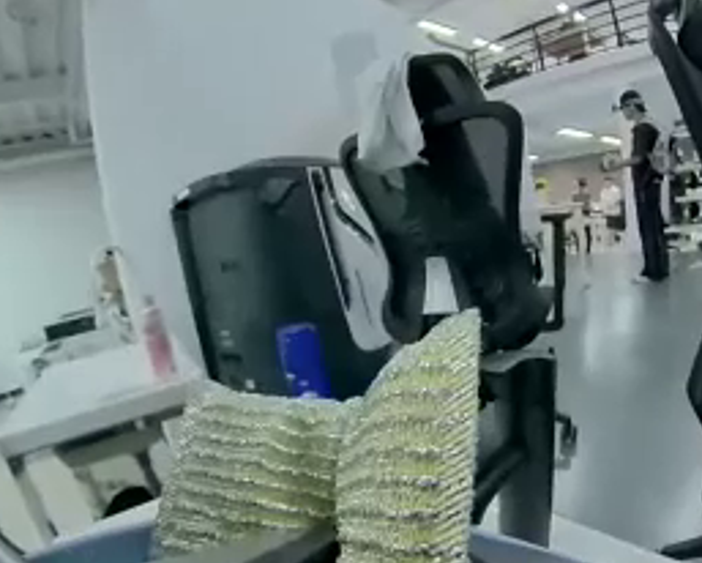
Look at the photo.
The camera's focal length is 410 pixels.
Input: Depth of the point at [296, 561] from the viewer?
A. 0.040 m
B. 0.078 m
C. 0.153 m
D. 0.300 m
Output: B
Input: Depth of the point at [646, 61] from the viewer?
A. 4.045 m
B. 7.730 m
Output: A
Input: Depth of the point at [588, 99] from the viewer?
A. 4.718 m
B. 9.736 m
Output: A
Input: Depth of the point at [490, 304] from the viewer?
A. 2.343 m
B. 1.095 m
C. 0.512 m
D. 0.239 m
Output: B
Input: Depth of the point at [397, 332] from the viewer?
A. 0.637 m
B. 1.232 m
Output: B
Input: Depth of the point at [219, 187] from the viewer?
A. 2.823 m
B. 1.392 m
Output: B
